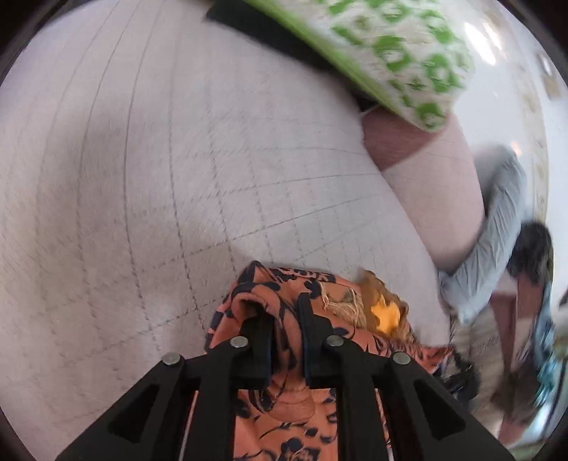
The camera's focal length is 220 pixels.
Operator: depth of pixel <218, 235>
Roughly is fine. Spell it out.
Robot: One hundred fifty-one millimetres.
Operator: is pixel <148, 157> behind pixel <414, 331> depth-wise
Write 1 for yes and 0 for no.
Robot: 0
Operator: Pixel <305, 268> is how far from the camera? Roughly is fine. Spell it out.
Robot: Two hundred two millimetres.
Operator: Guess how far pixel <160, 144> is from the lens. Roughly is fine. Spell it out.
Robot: One hundred twenty-nine millimetres.
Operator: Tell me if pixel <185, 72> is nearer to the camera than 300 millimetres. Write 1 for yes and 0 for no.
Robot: 1
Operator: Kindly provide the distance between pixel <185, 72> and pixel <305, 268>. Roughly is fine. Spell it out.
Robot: Two hundred twenty-four millimetres.
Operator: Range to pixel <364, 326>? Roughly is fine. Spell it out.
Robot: Two hundred eleven millimetres.
